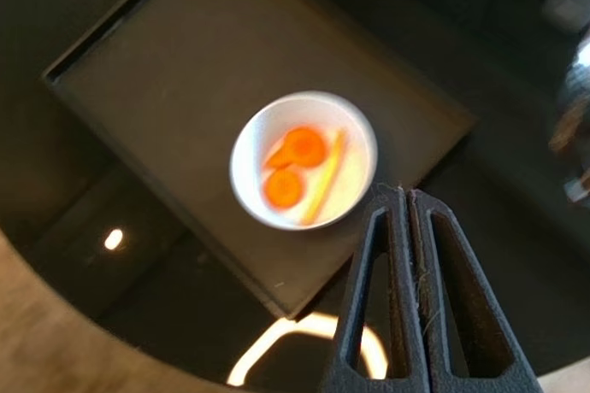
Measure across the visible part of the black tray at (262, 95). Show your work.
Actual size: about 25.9 cm
Edge pixels: (165, 201), (339, 13)
Size in the image = sqrt((339 - 165)^2 + (201 - 13)^2) = 256 px
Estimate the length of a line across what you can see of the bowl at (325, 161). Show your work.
Actual size: about 13.2 cm
Edge pixels: (231, 161), (376, 161)
Size in the image = 376 - 231 = 145 px
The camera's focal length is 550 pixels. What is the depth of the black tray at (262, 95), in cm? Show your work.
Distance = focal length * actual size / size in the image = 550 * 25.9 / 256 = 55.6 cm
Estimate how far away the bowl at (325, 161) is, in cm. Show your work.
Distance = focal length * actual size / size in the image = 550 * 13.2 / 145 = 50.1 cm
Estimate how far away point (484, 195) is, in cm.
51.1
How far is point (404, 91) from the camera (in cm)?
53.9
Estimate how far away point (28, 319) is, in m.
0.952
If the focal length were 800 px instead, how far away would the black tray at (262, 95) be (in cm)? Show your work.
Distance = focal length * actual size / size in the image = 800 * 25.9 / 256 = 80.9 cm
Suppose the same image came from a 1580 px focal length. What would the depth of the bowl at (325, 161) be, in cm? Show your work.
Distance = focal length * actual size / size in the image = 1580 * 13.2 / 145 = 143.8 cm
